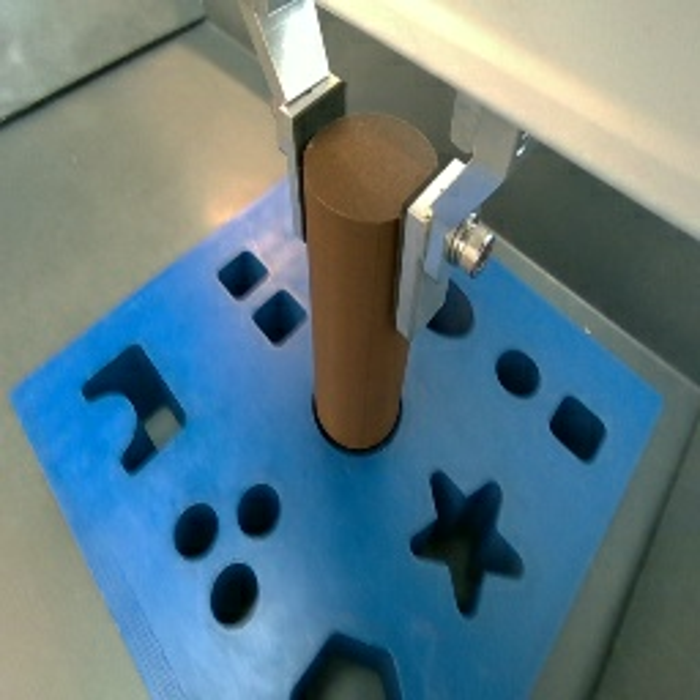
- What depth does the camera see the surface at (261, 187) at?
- ~35.1cm
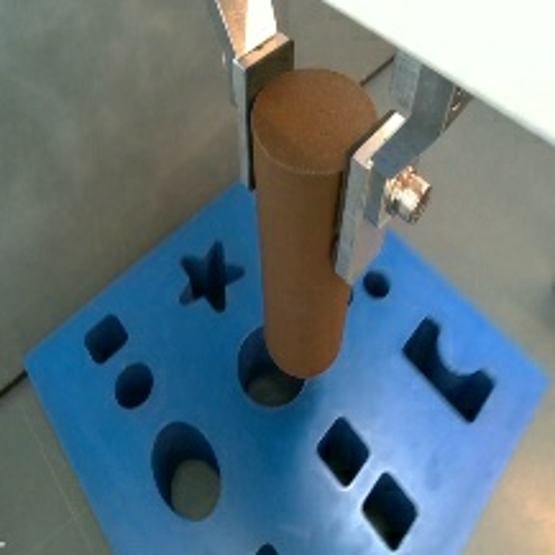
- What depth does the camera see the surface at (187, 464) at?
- ~26.4cm
